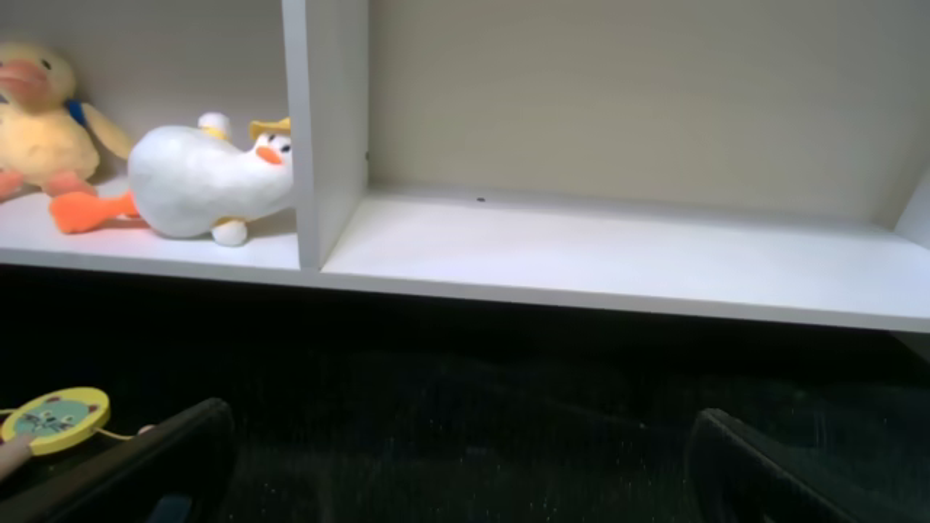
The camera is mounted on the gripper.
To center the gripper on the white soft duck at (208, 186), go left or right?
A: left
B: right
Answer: A: left
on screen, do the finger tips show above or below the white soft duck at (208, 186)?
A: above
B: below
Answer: B: below
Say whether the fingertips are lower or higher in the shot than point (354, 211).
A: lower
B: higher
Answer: A: lower
